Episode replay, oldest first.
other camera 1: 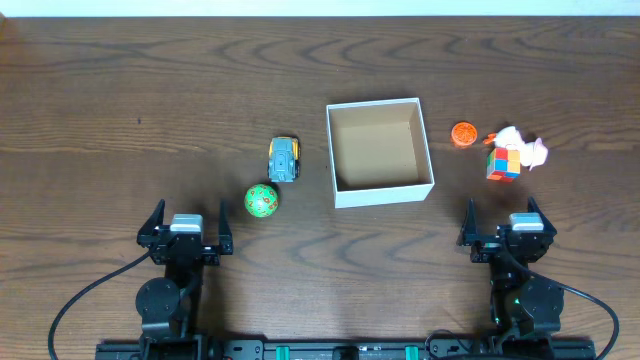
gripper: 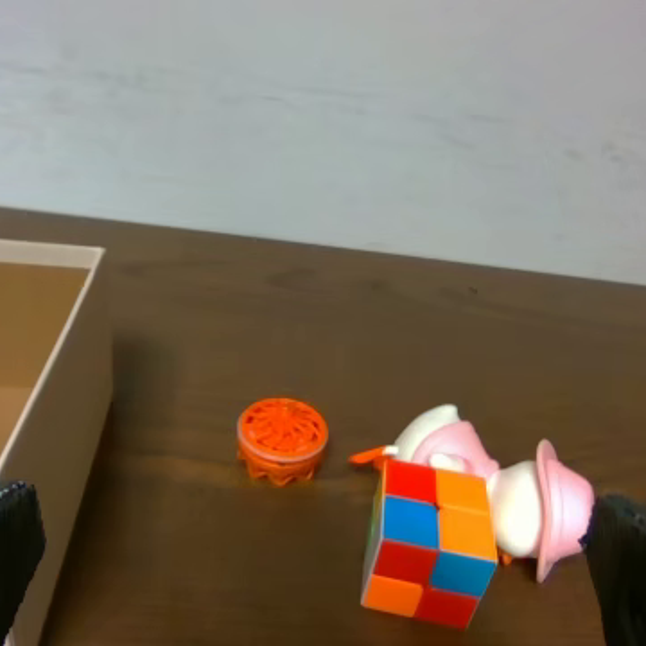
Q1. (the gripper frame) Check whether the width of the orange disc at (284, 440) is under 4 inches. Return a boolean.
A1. True

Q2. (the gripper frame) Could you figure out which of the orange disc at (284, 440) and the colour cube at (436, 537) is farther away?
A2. The orange disc.

